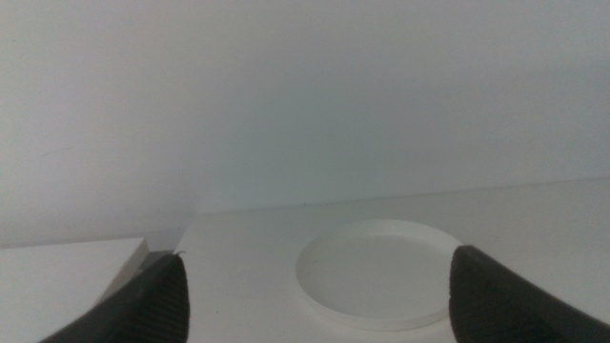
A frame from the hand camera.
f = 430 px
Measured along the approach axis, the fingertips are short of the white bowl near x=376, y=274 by 12 in.
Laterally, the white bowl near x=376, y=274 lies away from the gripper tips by 3 in to the right.
